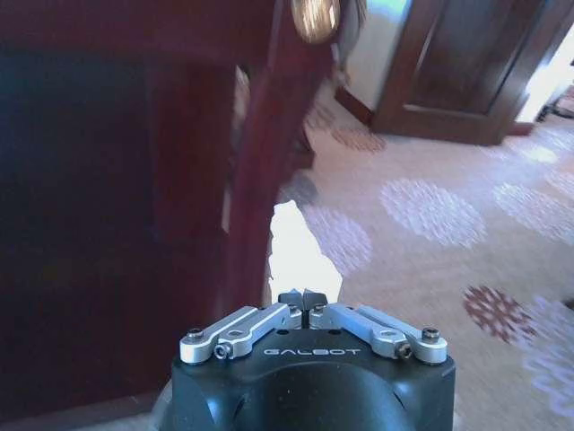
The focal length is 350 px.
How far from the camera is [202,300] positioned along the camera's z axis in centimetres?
82.6

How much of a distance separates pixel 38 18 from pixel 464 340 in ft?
3.57

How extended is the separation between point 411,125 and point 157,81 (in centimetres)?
161.1

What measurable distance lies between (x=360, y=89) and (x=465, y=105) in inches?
23.09

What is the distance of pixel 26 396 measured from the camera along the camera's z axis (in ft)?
1.94

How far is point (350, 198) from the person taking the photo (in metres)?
1.41

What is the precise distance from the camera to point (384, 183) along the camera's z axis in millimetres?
1548

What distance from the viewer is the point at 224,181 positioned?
888mm

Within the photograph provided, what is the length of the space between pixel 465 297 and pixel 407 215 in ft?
1.30

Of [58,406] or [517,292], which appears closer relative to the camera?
[58,406]

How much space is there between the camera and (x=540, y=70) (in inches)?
72.60

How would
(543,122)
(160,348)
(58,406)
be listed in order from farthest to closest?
(543,122) > (160,348) > (58,406)

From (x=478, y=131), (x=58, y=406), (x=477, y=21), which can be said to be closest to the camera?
(x=58, y=406)

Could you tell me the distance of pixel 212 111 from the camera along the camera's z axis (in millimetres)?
769

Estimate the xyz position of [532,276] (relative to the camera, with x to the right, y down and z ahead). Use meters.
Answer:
(0.877, 0.205, 1.225)

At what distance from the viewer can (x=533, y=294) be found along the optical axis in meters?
1.15

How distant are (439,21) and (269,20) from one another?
5.589 ft

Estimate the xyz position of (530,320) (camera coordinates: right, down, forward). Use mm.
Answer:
(754, 312, 1060)

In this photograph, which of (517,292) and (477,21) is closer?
(517,292)

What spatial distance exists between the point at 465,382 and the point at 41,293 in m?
0.98

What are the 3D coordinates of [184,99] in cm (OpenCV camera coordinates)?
(-20.7, -24.9, 73.3)

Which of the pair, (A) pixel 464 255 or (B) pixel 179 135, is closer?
(B) pixel 179 135

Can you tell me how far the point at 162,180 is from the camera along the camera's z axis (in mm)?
834
